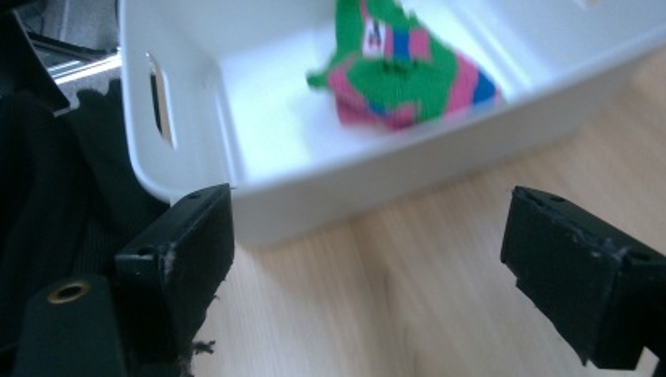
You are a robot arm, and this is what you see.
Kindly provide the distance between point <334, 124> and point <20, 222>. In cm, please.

24.0 centimeters

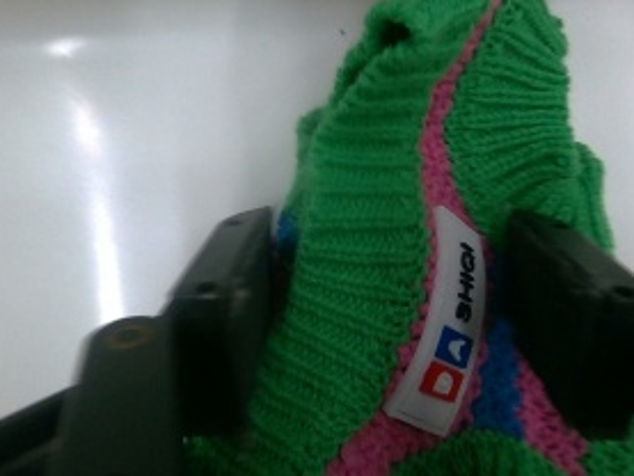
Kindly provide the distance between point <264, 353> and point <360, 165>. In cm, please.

3.4 centimeters

